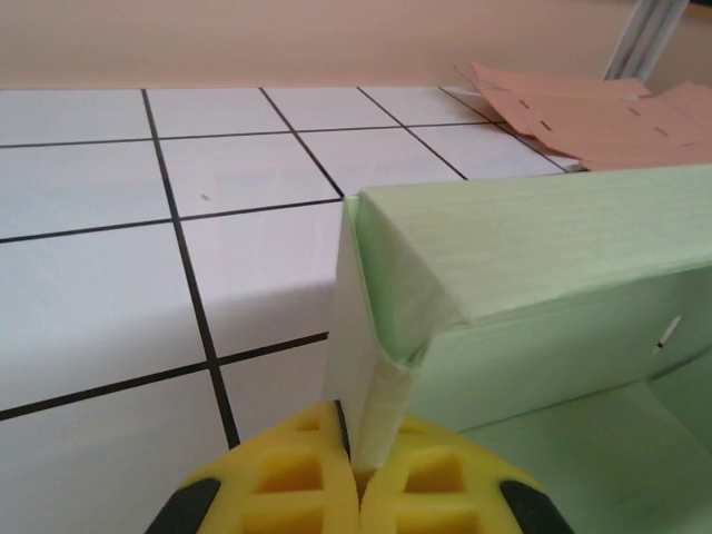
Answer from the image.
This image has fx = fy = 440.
From the camera's viewpoint, the farther of pixel (512,81) and pixel (168,180) is pixel (512,81).
Pixel (102,264) sits 202 millimeters from the camera.
Between pixel (194,155) and pixel (287,125), the one that comes first in depth is pixel (194,155).
The z-distance from the camera to pixel (467,127) is 401 millimeters.
